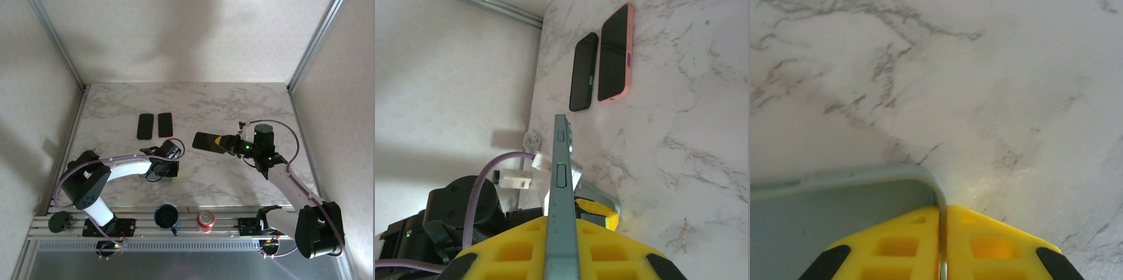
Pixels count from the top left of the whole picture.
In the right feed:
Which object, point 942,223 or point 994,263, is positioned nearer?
point 994,263

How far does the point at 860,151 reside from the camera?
84 millimetres

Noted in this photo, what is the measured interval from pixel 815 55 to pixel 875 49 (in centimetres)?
1.7

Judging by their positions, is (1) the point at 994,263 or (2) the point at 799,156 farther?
(2) the point at 799,156

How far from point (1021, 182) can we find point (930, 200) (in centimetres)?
3.5

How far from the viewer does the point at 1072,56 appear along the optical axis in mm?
91

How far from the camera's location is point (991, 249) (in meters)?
0.072

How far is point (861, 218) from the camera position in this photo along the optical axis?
88mm

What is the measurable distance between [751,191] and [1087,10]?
12.2 cm

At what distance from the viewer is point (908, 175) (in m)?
0.087

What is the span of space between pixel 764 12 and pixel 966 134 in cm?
6.7

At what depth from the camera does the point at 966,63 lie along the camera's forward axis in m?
0.084

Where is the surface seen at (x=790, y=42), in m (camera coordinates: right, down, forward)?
(-0.040, -0.027, 0.073)

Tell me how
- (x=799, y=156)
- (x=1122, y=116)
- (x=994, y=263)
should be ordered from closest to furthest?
(x=994, y=263) → (x=799, y=156) → (x=1122, y=116)

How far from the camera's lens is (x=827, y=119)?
79 millimetres

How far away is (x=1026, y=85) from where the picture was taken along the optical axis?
90 millimetres

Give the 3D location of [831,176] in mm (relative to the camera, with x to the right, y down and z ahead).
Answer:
(-33, 11, 83)

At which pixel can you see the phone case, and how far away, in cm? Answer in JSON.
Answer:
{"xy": [806, 233], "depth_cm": 8.5}
